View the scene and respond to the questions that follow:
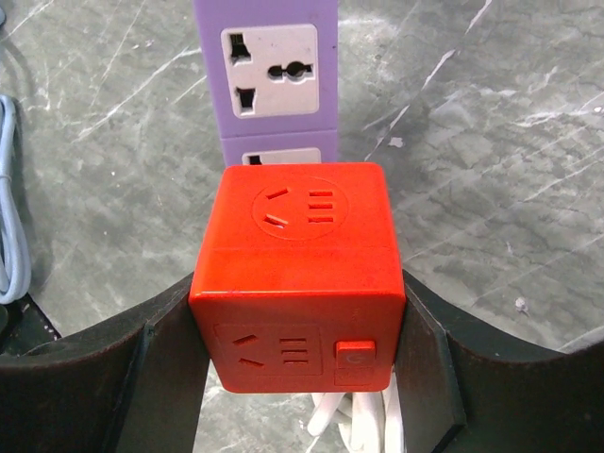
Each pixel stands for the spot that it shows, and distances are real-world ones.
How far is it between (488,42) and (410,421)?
0.213 meters

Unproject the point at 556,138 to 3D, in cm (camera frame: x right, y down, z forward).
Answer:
(13.6, -4.7, 21.1)

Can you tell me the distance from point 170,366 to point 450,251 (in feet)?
0.554

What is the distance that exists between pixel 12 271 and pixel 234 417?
198mm

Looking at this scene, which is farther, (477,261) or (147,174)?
(147,174)

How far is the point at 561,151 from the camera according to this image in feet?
0.688

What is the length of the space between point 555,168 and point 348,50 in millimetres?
141

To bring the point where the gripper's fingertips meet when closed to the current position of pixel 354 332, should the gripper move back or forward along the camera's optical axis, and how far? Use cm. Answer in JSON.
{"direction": "back", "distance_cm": 3.3}

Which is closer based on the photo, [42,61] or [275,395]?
[275,395]

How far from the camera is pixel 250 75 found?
152 millimetres

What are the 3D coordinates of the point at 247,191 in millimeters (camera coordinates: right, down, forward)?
(-18, -12, 137)

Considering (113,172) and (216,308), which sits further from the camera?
(113,172)

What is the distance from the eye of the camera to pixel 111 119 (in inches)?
12.49

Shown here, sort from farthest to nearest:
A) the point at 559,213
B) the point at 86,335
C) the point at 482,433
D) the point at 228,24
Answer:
1. the point at 559,213
2. the point at 228,24
3. the point at 86,335
4. the point at 482,433

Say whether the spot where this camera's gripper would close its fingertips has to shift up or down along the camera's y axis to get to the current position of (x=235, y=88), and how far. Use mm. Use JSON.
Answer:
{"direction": "up", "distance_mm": 70}

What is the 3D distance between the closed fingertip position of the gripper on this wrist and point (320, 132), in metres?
0.060

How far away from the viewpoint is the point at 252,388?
140mm

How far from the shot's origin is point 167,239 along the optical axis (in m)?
0.288

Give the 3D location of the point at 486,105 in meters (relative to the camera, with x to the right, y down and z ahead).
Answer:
(0.104, -0.069, 0.225)

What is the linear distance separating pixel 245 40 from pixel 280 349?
105 millimetres

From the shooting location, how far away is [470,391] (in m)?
0.065

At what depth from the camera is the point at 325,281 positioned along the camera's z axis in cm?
10.9

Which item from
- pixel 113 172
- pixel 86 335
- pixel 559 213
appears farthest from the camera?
pixel 113 172

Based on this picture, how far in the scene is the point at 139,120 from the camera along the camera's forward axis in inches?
12.12

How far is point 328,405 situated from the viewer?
227 millimetres

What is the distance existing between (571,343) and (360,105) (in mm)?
175

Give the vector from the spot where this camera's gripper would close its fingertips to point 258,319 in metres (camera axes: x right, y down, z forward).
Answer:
(-0.014, 0.008, -0.035)
